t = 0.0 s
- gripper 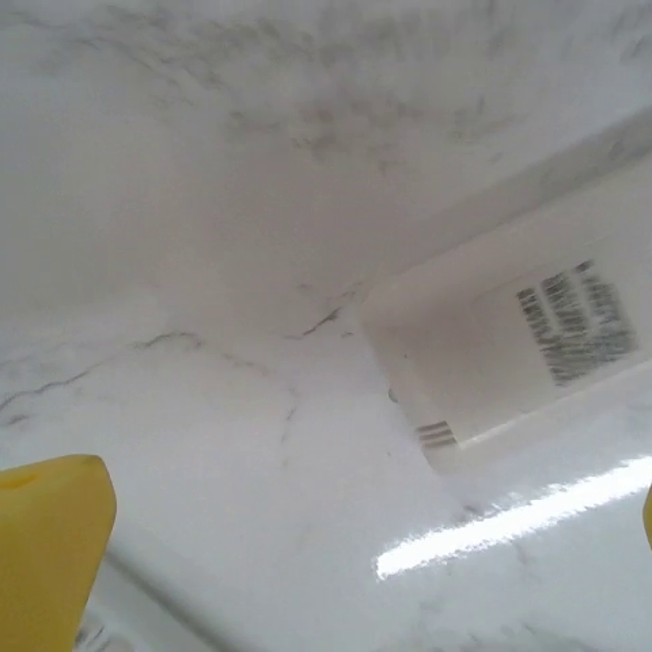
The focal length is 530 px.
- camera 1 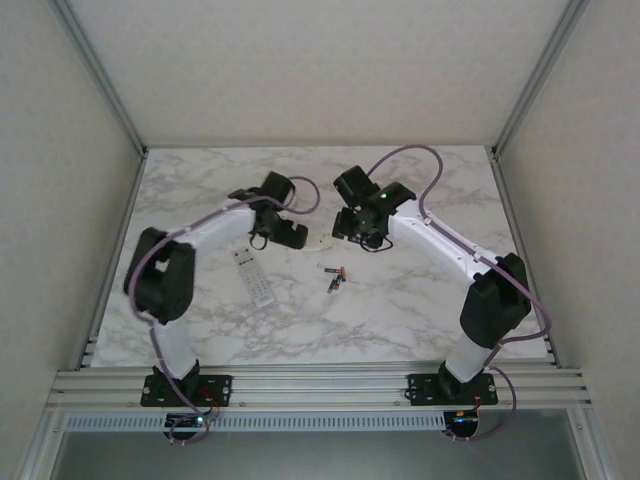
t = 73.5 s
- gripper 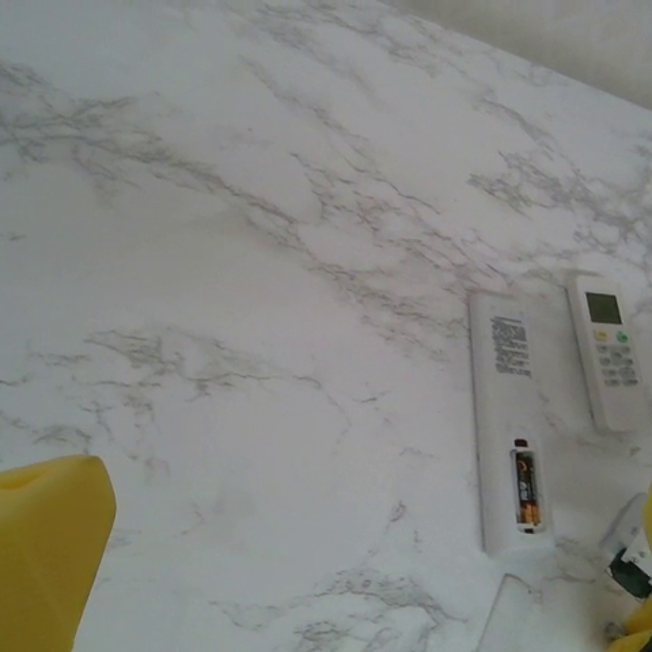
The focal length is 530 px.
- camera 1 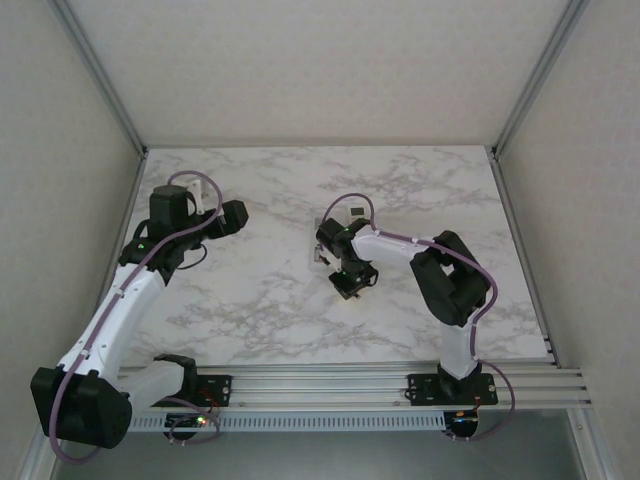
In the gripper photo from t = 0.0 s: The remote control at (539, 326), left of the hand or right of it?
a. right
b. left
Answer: a
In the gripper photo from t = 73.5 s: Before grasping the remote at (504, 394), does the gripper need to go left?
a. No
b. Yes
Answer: a
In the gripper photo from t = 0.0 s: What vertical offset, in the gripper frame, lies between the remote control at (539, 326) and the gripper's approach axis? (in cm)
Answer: 1.1 centimeters up
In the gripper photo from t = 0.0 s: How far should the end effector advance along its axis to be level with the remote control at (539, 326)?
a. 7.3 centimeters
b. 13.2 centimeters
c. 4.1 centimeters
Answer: c
